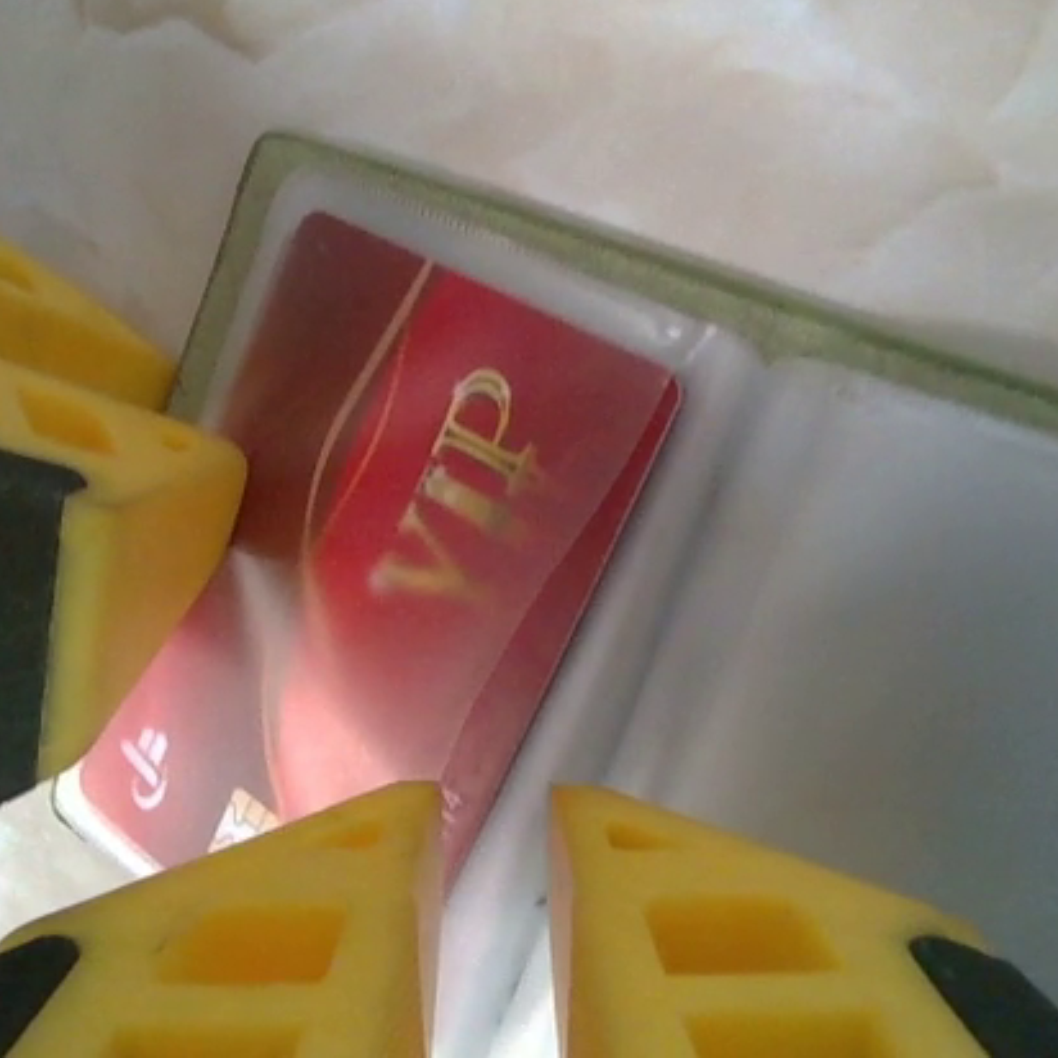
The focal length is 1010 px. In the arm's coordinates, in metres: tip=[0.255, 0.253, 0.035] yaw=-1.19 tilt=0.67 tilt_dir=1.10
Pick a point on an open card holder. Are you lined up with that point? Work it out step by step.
Open card holder: pixel (1005, 674)
Spot straight below the gripper: (580, 778)
Gap right in the picture ≈ 0.042 m
Gap up in the picture ≈ 0.014 m
Picture right, in the arm's axes = (cos(yaw), sin(yaw)) = (cos(-1.19), sin(-1.19)) = (0.372, -0.928)
Picture up, in the arm's axes = (-sin(yaw), cos(yaw)) = (0.928, 0.372)
Move = gap right × picture right + gap up × picture up = 0.042 × (0.372, -0.928) + 0.014 × (0.928, 0.372) = (0.029, -0.034) m
Target = tip + move = (0.255, 0.253) + (0.029, -0.034) = (0.284, 0.219) m
Distance to move = √(0.029² + (-0.034)²) = 0.045 m
Lined up (within 0.02 m)? 0.045 ≥ 0.02, so no
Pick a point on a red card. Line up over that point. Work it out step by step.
Red card: pixel (414, 520)
Spot straight below the gripper: (580, 778)
Gap right in the picture ≈ -0.021 m
Gap up in the picture ≈ 0.029 m
Picture right, in the arm's axes = (cos(yaw), sin(yaw)) = (cos(-1.19), sin(-1.19)) = (0.372, -0.928)
Picture up, in the arm's axes = (-sin(yaw), cos(yaw)) = (0.928, 0.372)
Move = gap right × picture right + gap up × picture up = -0.021 × (0.372, -0.928) + 0.029 × (0.928, 0.372) = (0.019, 0.030) m
Target = tip + move = (0.255, 0.253) + (0.019, 0.030) = (0.274, 0.283) m
Distance to move = √(0.019² + 0.030²) = 0.036 m
Lined up before the move (within 0.02 m)? 0.036 ≥ 0.02, so no
